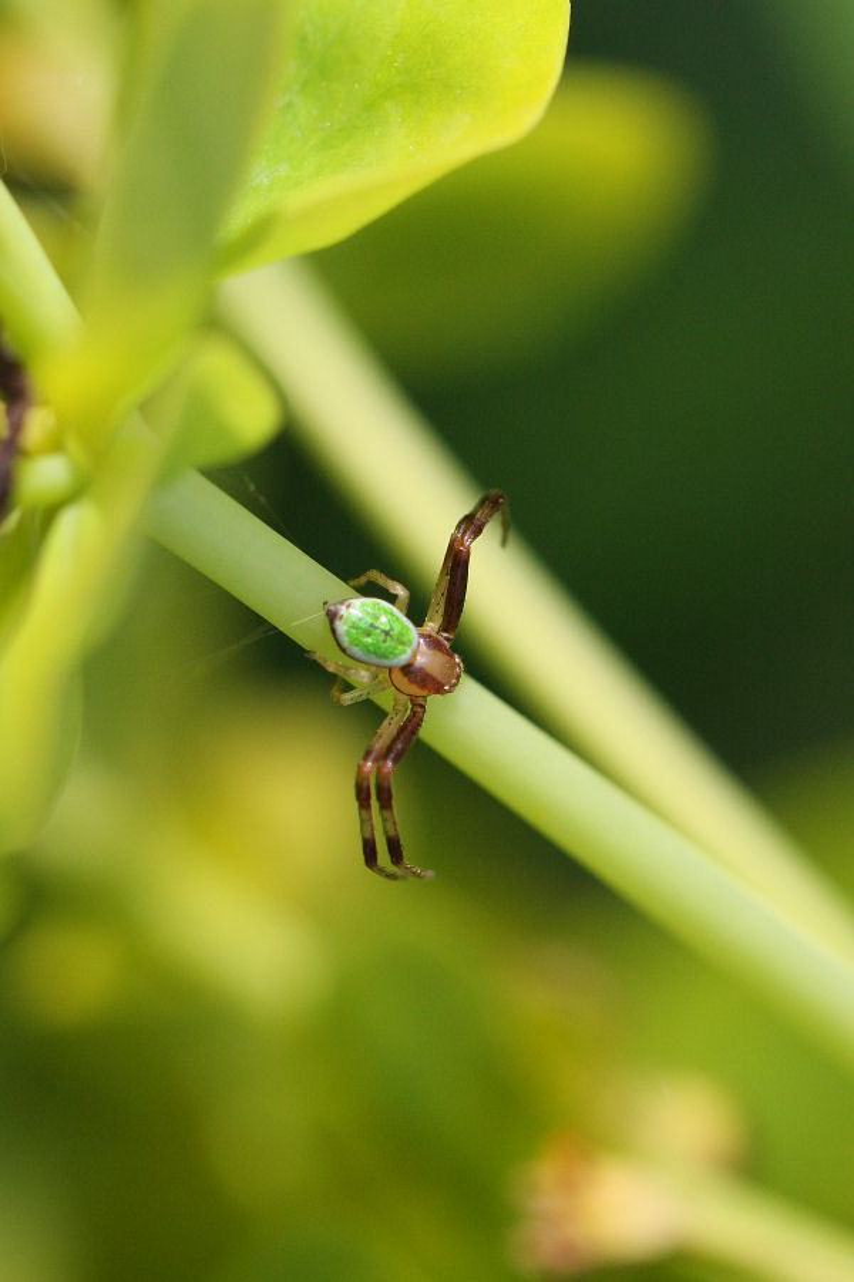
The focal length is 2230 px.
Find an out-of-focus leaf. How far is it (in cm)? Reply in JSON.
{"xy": [531, 229], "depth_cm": 8.3}
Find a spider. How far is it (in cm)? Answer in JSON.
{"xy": [400, 669], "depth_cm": 6.6}
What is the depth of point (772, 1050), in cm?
8.5
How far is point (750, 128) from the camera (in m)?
0.106
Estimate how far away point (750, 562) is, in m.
0.106
